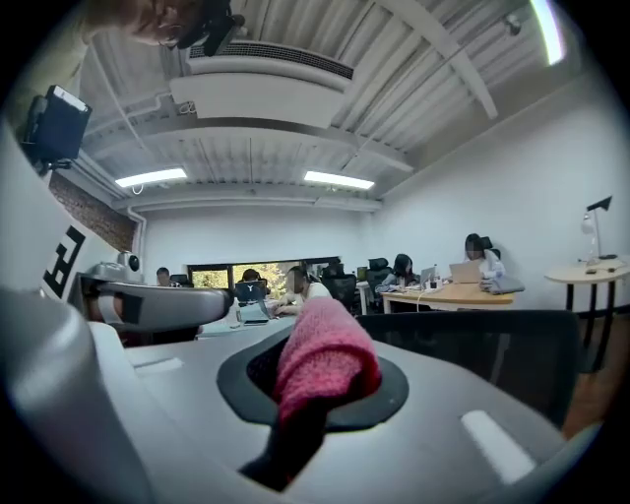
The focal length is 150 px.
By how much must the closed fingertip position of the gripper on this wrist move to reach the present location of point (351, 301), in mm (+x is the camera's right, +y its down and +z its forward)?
(367, 507, 1349)

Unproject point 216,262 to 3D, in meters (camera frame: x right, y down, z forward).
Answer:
(-2.098, 0.313, 2.740)

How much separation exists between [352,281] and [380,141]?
2229mm

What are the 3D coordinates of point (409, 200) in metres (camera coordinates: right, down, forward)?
(1.792, -0.916, 2.556)

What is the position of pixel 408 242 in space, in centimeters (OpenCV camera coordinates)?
(177.2, -9.1, 262.9)

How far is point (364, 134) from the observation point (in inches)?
73.40

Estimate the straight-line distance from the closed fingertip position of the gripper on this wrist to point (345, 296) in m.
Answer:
1.461

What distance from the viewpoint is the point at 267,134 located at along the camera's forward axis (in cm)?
141.7

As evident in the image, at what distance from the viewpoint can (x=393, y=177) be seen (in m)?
2.732

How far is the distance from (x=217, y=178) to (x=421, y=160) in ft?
12.426

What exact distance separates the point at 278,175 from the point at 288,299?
236.2 cm

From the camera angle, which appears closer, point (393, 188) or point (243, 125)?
point (243, 125)

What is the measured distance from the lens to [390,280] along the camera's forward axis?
164.2 centimetres

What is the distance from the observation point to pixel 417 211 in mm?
2390

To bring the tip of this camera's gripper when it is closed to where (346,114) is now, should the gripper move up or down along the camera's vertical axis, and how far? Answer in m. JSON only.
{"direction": "up", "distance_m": 1.764}

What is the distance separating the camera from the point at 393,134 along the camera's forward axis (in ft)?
6.025

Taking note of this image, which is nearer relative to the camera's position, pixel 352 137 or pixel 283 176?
pixel 352 137

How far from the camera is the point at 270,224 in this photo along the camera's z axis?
3171 mm

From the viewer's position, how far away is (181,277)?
1.988 meters

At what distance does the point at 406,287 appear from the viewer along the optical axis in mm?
1415

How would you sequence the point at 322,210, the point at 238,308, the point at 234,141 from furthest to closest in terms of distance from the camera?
the point at 322,210
the point at 234,141
the point at 238,308

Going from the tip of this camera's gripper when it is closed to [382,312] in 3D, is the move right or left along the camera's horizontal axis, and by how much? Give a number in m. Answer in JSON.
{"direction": "right", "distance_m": 0.802}

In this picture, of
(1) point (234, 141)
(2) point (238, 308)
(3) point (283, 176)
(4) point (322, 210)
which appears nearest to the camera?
(2) point (238, 308)

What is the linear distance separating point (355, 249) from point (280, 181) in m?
2.424

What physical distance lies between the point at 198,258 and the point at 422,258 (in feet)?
14.349

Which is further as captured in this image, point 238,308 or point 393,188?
point 393,188

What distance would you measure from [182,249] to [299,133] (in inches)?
122.84
